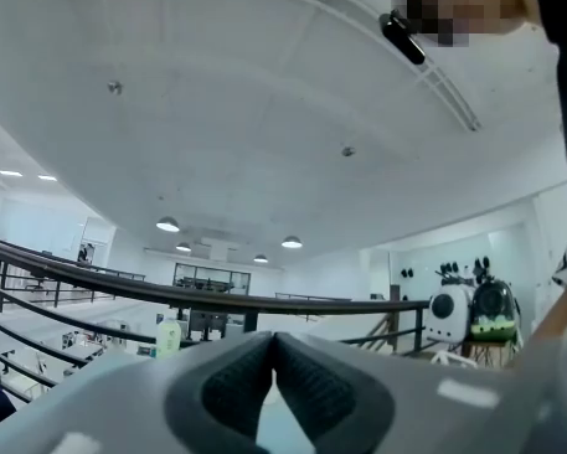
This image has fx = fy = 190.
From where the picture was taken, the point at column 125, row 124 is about 2.56 m away.
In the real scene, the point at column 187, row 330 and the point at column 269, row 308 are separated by 8.15 m, point to point.
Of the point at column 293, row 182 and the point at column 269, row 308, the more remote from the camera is the point at column 293, row 182.
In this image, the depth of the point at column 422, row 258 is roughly 4.42 m.
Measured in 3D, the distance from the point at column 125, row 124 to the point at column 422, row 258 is 7.40 m.
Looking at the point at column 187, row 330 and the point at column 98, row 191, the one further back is the point at column 187, row 330.
